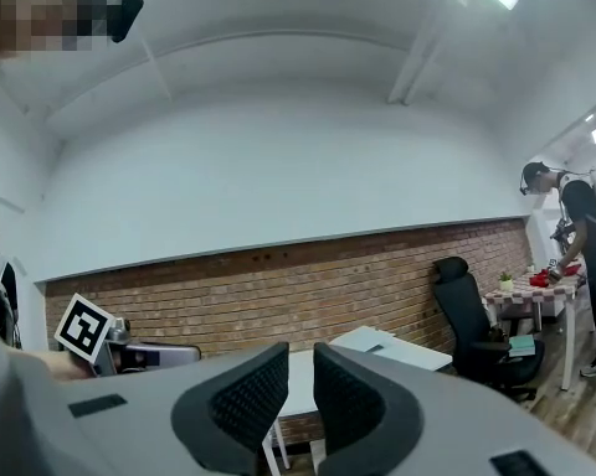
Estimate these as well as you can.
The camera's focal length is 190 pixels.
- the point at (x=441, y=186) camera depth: 131.1 centimeters
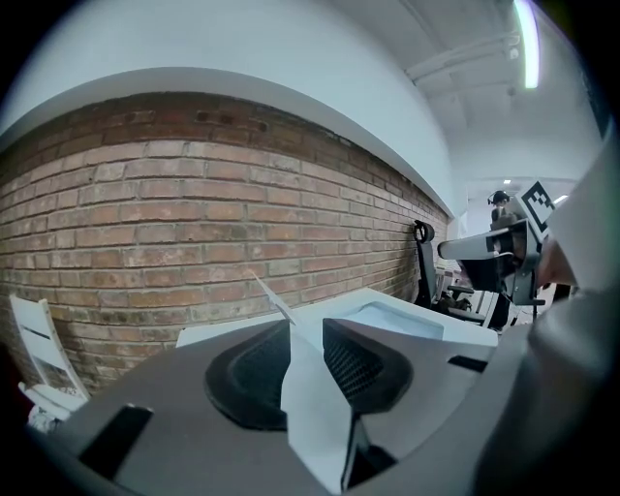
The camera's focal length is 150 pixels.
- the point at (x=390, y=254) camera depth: 83.1 centimeters
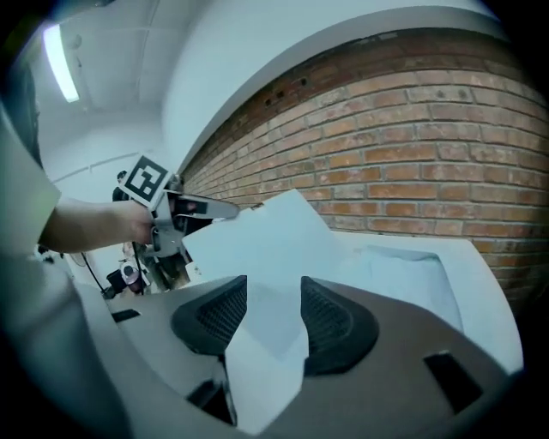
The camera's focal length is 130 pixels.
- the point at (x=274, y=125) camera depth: 52.1 centimeters
